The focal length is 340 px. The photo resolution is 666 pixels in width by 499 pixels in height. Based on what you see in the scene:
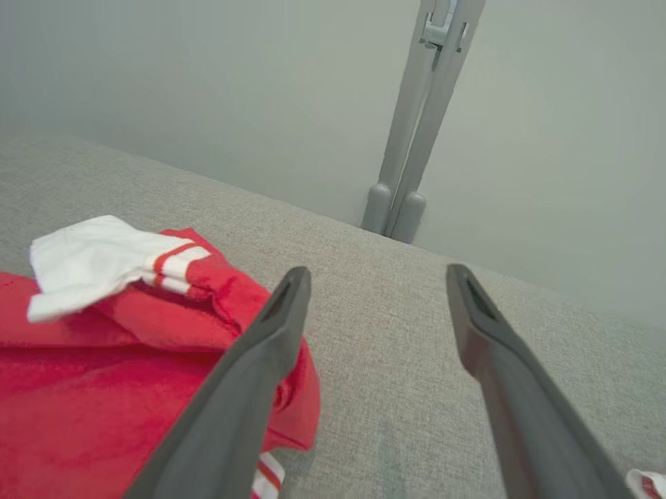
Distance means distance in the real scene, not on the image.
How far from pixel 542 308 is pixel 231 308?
26.9cm

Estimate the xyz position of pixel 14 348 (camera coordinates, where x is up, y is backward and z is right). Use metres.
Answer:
(-0.048, -0.170, -0.153)

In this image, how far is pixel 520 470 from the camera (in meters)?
0.058

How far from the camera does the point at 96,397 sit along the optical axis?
5.82 inches

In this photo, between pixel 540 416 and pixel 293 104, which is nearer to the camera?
pixel 540 416

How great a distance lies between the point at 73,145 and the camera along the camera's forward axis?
36.6 centimetres

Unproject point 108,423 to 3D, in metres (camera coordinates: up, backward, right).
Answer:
(-0.069, -0.139, -0.089)

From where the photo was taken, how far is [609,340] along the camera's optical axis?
267mm

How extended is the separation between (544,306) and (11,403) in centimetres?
35.1

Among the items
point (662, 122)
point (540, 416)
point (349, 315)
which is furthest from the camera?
point (662, 122)

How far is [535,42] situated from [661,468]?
1.501 feet

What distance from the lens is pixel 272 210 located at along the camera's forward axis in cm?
33.7

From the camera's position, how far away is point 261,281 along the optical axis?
0.252 m

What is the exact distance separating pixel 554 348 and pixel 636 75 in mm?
387

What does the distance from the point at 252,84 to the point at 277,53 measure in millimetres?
71

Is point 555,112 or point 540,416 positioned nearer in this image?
point 540,416

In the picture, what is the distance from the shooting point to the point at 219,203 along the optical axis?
12.75 inches

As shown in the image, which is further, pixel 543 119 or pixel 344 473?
pixel 543 119

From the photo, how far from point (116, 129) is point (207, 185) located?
49.8 cm

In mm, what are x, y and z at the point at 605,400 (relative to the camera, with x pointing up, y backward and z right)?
(-107, -219, 191)

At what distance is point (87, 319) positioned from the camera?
16.0 cm

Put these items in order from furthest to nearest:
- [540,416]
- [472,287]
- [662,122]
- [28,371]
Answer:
[662,122] → [28,371] → [472,287] → [540,416]

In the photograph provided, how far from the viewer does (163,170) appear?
35.9 cm
